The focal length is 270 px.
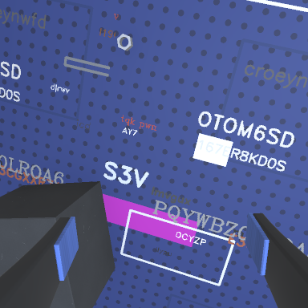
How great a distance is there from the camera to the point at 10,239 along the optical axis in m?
0.236

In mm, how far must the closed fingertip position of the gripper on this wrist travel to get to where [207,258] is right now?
197

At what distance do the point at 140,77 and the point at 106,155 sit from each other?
91 mm

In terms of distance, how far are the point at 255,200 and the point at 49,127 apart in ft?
0.762

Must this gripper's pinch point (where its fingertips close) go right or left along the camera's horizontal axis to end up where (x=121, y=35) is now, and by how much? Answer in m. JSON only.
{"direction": "left", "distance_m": 0.034}

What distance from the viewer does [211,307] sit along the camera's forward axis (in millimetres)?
312

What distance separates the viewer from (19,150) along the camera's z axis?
1.044 feet

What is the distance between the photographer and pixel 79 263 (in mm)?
251

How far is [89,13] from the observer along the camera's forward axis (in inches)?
10.40

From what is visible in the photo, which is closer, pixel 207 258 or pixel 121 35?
pixel 121 35

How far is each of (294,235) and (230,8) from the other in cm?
22.7

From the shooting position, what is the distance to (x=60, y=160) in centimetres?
31.0

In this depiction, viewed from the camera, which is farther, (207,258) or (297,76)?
(207,258)

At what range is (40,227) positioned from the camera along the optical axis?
226 millimetres

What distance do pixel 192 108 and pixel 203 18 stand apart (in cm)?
8.0

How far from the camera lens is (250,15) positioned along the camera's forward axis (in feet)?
0.765

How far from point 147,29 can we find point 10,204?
0.212 metres

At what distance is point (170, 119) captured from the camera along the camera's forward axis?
27.1 centimetres

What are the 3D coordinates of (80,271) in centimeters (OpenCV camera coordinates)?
(-6.7, 10.8, 25.2)

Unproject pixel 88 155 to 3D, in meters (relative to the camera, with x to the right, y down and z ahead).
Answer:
(-0.071, 0.001, 0.300)

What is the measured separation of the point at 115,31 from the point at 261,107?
0.514 ft

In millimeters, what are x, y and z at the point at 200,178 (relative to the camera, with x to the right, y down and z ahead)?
(49, 25, 278)

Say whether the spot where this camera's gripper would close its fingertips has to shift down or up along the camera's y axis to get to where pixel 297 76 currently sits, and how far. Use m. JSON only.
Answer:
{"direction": "up", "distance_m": 0.105}
